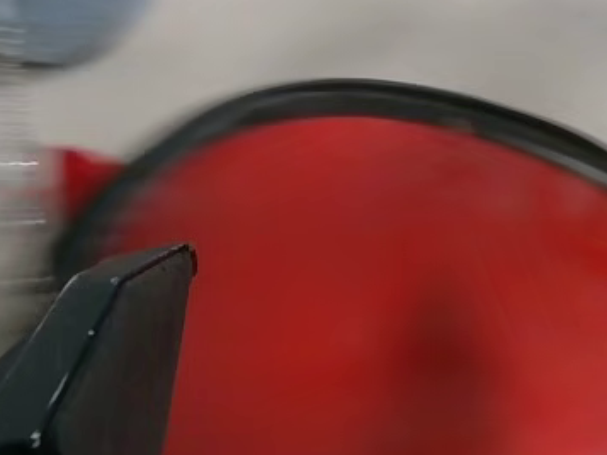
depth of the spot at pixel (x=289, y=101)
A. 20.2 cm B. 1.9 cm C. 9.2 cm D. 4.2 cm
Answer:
A. 20.2 cm
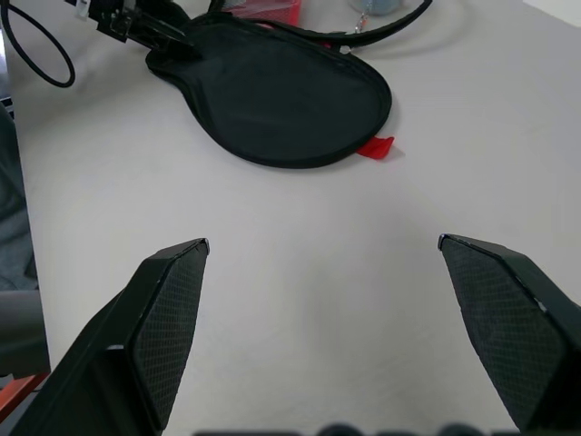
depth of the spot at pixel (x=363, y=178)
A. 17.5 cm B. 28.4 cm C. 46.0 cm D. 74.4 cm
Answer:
B. 28.4 cm
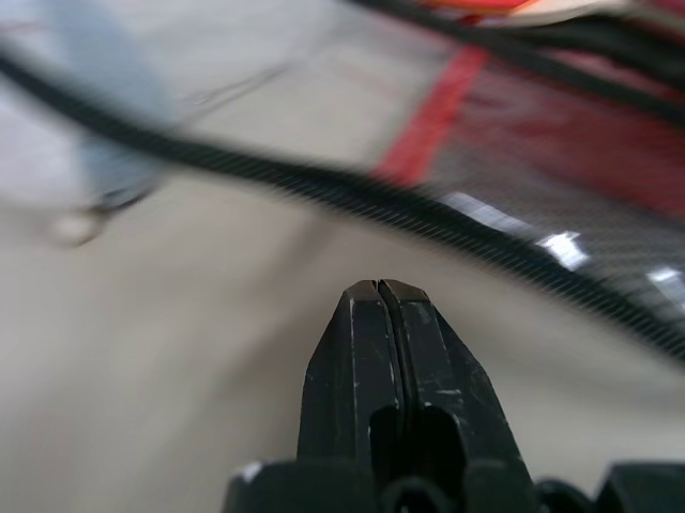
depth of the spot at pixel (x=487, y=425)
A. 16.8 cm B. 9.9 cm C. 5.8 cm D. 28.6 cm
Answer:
C. 5.8 cm
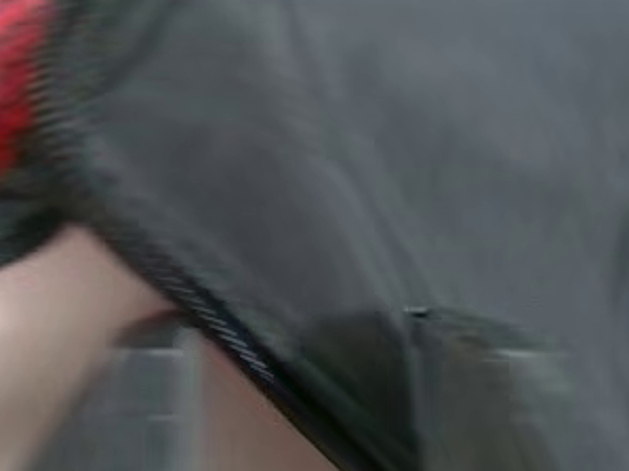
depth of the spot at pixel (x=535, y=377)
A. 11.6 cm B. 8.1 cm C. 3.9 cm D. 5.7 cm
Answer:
B. 8.1 cm
